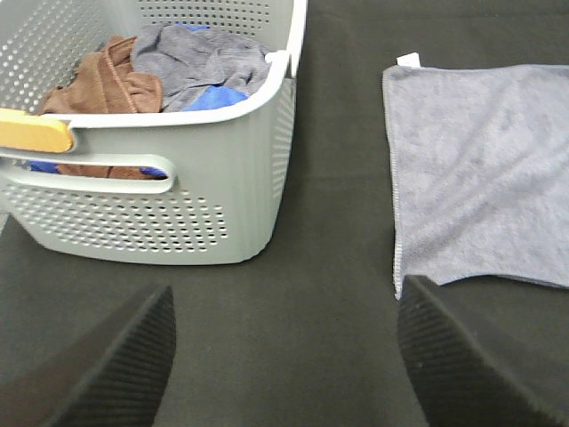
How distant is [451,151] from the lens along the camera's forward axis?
0.489 meters

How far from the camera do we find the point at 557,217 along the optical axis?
431 mm

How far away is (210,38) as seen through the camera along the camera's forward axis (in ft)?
1.702

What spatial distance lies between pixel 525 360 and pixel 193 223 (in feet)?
0.942

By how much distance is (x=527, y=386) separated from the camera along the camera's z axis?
0.068 metres

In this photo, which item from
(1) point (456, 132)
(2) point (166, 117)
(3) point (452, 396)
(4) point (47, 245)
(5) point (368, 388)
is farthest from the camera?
(1) point (456, 132)

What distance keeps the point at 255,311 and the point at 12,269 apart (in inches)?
9.06

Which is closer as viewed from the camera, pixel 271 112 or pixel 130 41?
pixel 271 112

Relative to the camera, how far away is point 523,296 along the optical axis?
38.4 cm

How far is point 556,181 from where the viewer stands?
1.499 ft

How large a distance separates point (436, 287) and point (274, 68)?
0.664 feet

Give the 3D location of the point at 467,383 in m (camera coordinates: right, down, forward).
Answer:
(0.035, 0.036, 0.083)

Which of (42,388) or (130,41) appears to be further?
(130,41)

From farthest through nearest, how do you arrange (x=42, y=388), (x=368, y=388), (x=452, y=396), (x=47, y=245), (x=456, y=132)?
(x=456, y=132), (x=47, y=245), (x=368, y=388), (x=452, y=396), (x=42, y=388)

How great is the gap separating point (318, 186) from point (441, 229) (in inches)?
5.09

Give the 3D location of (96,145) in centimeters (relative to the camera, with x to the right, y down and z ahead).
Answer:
(-11.3, -2.9, 26.7)

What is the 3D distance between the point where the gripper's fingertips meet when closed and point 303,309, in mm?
269

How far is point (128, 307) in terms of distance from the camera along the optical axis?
0.326ft

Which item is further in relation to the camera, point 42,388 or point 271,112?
point 271,112

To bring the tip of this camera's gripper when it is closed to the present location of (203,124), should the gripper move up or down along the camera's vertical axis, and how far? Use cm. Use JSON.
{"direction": "up", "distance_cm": 7.1}

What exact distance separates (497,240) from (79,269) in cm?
38.9

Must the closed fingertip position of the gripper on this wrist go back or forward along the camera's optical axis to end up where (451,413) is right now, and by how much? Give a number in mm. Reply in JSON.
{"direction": "back", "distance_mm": 30}

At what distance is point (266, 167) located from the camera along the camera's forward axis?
32.2 centimetres

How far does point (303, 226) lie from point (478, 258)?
0.536 ft

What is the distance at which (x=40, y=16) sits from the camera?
444 mm

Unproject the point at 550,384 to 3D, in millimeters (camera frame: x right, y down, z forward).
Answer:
(41, 29, 68)

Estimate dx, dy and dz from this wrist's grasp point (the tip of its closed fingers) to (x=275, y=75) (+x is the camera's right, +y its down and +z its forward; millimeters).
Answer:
(-5, -105, 152)
